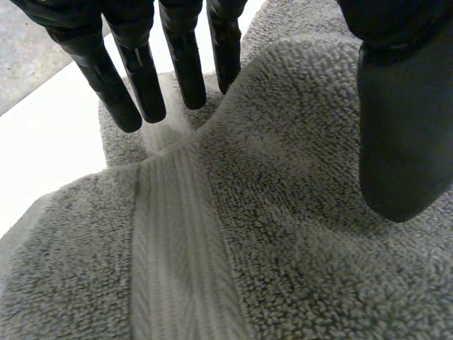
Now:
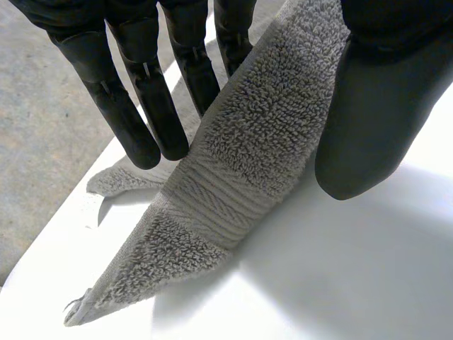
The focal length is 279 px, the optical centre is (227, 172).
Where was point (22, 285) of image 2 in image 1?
out of view
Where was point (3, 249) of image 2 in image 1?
out of view
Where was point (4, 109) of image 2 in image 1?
out of view
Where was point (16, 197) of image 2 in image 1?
out of view
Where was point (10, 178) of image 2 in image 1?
out of view
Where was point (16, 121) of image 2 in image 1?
out of view
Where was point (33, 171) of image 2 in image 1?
out of view
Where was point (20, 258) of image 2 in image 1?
out of view
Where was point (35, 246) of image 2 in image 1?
out of view
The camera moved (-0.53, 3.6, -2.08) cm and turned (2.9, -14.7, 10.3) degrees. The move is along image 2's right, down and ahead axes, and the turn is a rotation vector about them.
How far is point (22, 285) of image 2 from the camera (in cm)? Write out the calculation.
In image 1: out of view, so can't triangulate
Depth: about 46.6 cm
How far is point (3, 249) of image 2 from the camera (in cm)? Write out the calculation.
In image 1: out of view, so can't triangulate
Depth: about 55.9 cm
